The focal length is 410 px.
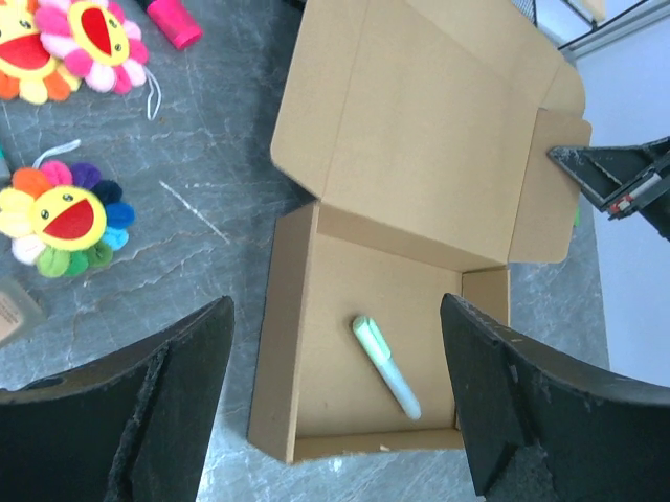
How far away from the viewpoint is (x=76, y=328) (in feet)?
0.844

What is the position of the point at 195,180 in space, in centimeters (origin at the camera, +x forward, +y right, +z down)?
(31.4, -11.2, -5.5)

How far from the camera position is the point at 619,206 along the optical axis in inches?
15.43

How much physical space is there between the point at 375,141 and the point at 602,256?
648 millimetres

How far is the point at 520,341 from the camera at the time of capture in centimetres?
9.7

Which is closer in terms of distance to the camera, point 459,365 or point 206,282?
point 459,365

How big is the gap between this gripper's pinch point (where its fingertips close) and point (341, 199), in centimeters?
17.3

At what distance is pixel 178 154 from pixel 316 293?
161mm

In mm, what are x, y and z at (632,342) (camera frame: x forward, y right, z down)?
(723, 520, 162)

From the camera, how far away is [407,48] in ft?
1.080

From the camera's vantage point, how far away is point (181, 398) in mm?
101

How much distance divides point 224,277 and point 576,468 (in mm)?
286

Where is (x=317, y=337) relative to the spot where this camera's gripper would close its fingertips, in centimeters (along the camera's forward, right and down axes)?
(21.1, -1.9, 5.6)

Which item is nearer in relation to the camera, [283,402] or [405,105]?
[283,402]

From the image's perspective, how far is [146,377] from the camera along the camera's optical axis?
0.275 feet

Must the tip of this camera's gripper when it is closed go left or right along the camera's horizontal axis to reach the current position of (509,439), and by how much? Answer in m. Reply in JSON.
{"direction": "right", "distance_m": 0.038}

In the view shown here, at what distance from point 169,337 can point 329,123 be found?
0.222 meters

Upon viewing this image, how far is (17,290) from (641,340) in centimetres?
87.1

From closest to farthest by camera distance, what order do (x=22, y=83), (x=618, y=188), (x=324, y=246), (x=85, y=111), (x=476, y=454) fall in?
(x=476, y=454), (x=22, y=83), (x=85, y=111), (x=324, y=246), (x=618, y=188)

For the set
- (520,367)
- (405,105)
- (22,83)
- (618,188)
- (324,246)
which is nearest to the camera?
(520,367)

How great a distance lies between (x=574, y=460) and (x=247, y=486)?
307 mm

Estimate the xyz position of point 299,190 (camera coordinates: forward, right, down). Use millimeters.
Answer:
(370, -37, -55)

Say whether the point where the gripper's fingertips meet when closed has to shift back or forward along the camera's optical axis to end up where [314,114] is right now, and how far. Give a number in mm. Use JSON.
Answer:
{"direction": "forward", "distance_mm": 130}

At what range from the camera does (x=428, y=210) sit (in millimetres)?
369

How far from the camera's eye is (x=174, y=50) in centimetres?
31.4

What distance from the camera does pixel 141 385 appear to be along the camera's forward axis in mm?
82

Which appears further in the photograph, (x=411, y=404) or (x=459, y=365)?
(x=411, y=404)
